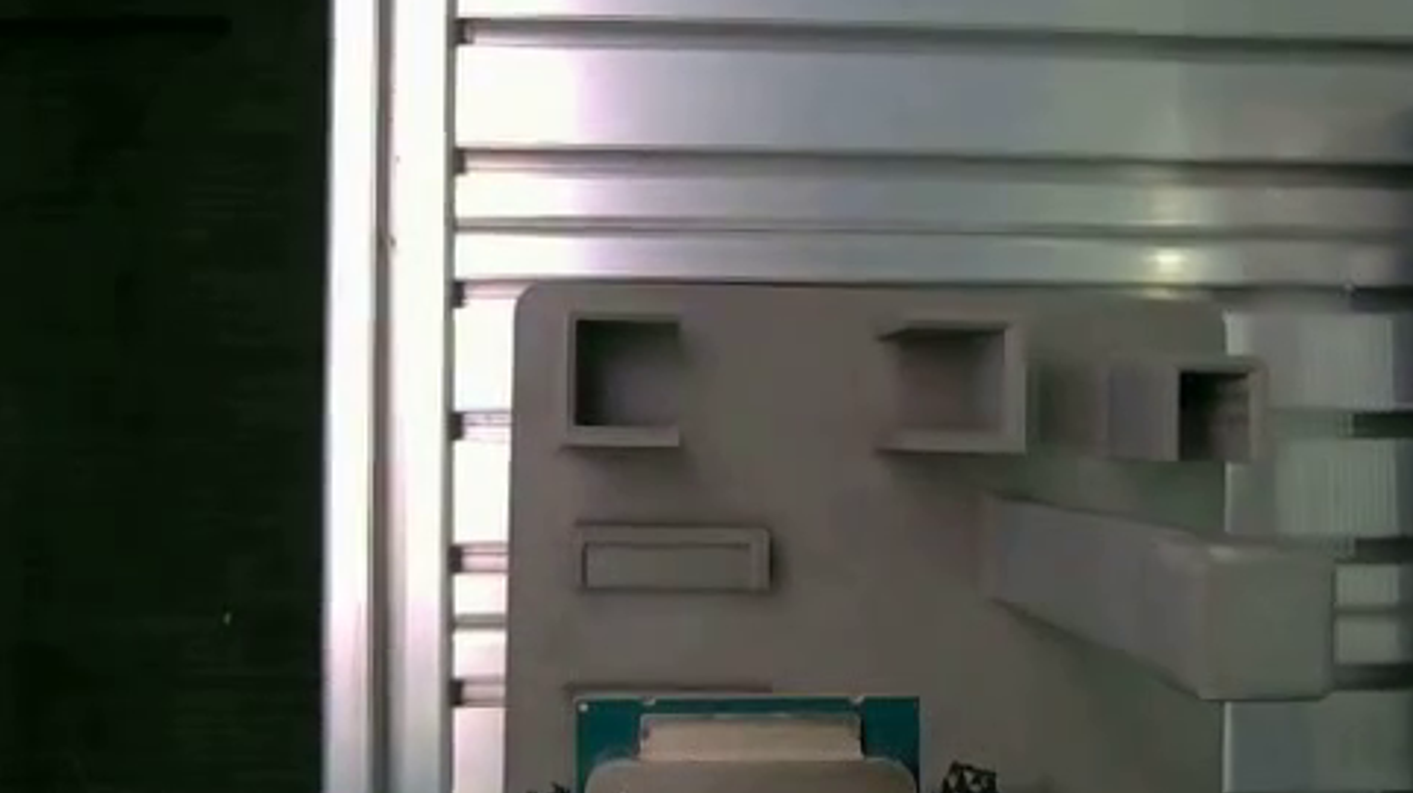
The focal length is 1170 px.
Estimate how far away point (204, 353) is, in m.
1.163
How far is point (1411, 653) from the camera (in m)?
0.366
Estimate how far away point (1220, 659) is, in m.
0.213
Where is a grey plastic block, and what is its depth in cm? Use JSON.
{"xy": [1223, 615], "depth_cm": 21.3}
